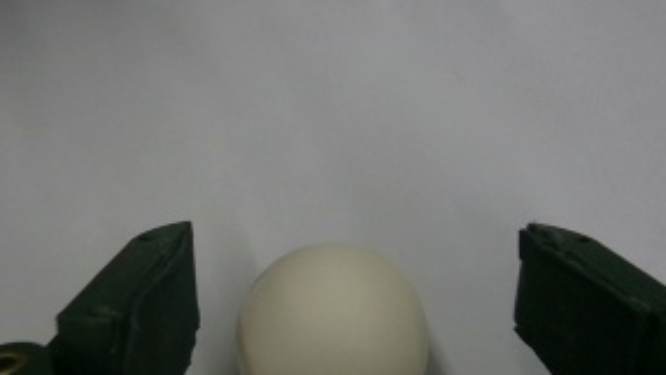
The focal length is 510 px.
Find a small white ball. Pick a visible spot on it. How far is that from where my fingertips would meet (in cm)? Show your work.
Where the fingertips would meet: at (355, 254), depth ≈ 11.2 cm
Small white ball: at (331, 327), depth ≈ 9.0 cm
Ahead = object depth − fingertip depth = 9.0 − 11.2 = -2.2 cm
Right of the fingertips ≈ -0.6 cm
Down from the fingertips ≈ 1.2 cm
Straight-line distance = √(ahead² + right² + down²) = √((-2.2)² + (-0.6)² + 1.2²) = 2.6 cm
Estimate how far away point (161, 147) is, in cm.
15.0
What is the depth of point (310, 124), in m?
0.155
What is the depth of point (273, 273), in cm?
10.1
